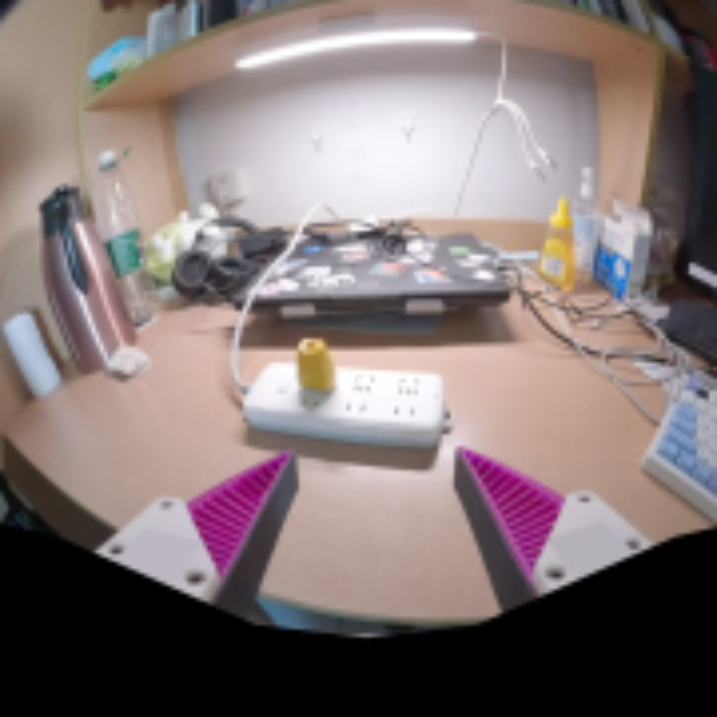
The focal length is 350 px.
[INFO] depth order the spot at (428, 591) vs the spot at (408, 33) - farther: the spot at (408, 33)
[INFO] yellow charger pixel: (312, 368)
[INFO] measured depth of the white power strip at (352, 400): 30.3 centimetres
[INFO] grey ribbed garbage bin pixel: not in frame
